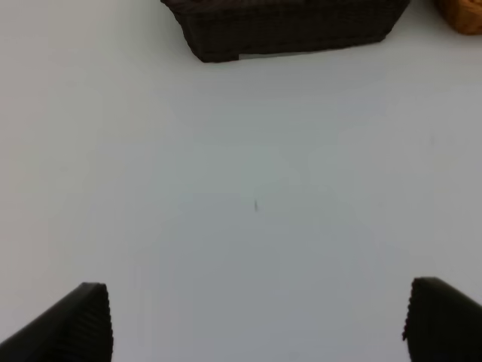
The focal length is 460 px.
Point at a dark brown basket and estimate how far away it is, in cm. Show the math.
Location: (221, 29)
Edges: (183, 30), (390, 30)
Apparent size = 390 - 183 = 207 px
Real size ≈ 23.3 cm
Distance from the camera = focal length * real size / apparent size = 460 * 23.3 / 207 = 51.8 cm
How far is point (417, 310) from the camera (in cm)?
11.5
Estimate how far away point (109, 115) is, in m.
0.486
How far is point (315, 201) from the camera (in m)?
0.438
